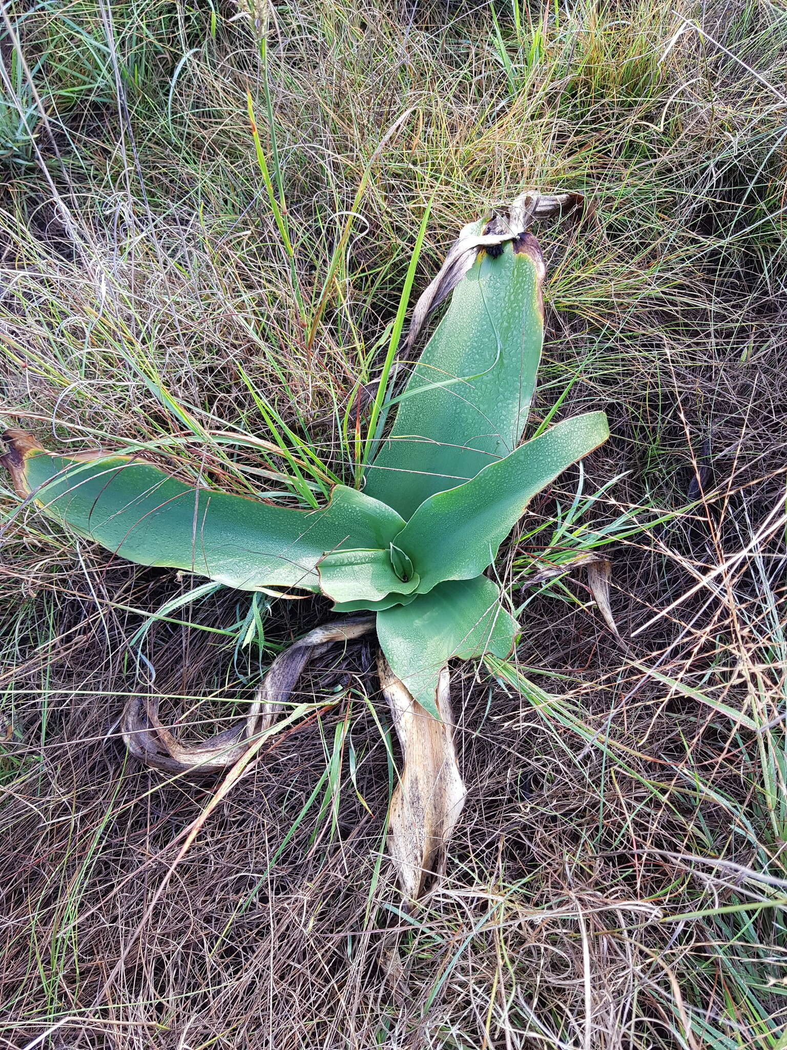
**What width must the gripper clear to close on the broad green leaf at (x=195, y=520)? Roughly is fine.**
About 7 cm across.

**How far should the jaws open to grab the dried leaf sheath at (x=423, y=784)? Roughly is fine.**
About 5 cm across.

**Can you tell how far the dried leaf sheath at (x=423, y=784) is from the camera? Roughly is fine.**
Looks like 63 cm.

